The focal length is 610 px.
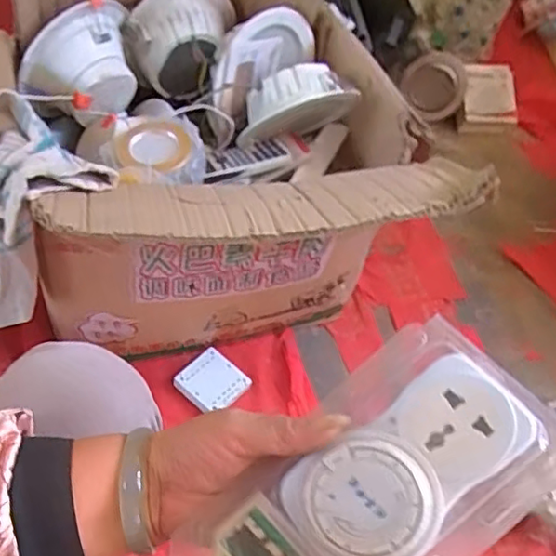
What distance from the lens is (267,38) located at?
890 millimetres

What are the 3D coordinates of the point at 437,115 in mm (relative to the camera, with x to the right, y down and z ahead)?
(319, -324, 1438)

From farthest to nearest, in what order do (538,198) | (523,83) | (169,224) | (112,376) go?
(523,83) > (538,198) > (169,224) > (112,376)

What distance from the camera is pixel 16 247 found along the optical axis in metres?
0.667

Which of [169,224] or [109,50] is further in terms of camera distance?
[109,50]

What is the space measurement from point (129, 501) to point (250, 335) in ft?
2.170

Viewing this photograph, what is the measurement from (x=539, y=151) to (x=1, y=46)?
3.559ft

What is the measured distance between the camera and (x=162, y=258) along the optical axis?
75.6 cm

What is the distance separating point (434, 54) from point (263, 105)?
66.5 centimetres

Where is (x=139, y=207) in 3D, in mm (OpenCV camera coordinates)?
(-137, -66, 603)

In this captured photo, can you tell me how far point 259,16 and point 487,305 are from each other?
2.086 feet

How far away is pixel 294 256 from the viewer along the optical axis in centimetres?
82.0

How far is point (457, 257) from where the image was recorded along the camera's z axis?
1.232 meters

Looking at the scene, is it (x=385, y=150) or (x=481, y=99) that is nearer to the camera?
(x=385, y=150)

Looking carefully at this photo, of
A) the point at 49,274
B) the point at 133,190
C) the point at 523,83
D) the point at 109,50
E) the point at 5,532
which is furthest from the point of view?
the point at 523,83

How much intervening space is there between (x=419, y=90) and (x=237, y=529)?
1.267 meters

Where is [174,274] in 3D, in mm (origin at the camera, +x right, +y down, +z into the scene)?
(-136, -2, 785)

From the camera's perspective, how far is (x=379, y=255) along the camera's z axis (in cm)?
121.8

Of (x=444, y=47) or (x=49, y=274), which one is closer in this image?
(x=49, y=274)

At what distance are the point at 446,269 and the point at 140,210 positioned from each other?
0.735m

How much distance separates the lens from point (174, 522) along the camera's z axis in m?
0.317

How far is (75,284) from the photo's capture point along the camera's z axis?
2.532 feet

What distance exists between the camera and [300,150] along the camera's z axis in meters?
0.901
